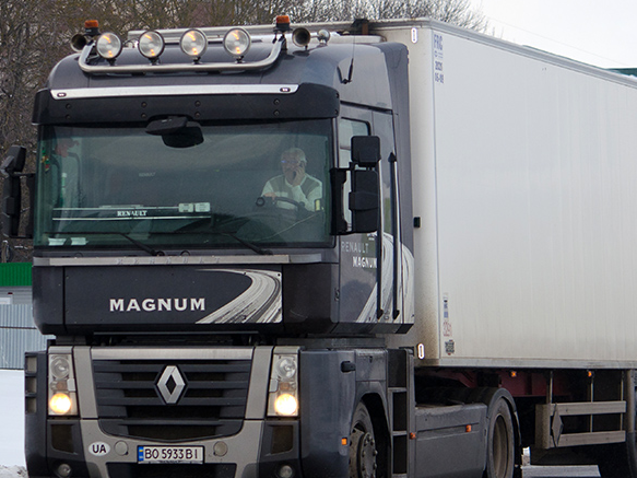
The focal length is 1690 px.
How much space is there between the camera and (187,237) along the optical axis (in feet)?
35.8

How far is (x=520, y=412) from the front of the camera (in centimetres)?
1546

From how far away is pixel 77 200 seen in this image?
36.6ft

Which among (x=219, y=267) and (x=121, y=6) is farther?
(x=121, y=6)

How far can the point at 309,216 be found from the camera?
432 inches

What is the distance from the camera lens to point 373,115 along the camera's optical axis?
1183cm

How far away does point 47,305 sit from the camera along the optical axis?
36.6 ft

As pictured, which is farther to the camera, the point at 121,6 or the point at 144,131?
the point at 121,6

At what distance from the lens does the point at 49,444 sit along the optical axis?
36.7ft

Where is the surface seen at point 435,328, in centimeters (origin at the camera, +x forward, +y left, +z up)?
(1270, -88, -67)

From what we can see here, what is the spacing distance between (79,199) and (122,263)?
544 mm

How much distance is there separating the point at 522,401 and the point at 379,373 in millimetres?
3838

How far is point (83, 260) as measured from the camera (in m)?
11.1

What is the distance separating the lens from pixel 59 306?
36.5 ft

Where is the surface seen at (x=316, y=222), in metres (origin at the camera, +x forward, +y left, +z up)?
(10.98, 0.01, 0.11)

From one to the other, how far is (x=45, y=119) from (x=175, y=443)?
233 centimetres

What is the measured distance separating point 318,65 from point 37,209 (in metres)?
2.12

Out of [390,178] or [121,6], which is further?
[121,6]

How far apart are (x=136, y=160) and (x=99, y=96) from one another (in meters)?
0.51

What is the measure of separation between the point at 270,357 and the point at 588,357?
5.47m

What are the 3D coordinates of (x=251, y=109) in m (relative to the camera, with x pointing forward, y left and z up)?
(11.01, 0.44, 0.84)
